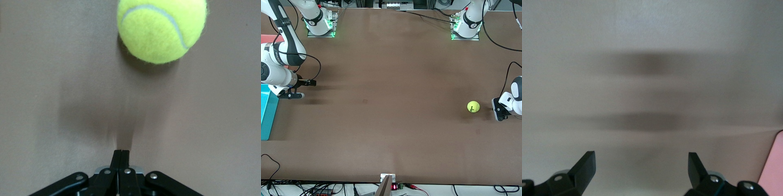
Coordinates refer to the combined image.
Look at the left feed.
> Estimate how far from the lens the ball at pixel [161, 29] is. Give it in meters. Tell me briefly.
The ball at pixel [161, 29] sits 0.107 m from the camera.
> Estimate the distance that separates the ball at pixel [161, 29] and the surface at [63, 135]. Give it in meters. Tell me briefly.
As the crow flies, the ball at pixel [161, 29] to the surface at [63, 135] is 0.124 m.
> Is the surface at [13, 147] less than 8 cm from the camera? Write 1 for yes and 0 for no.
0
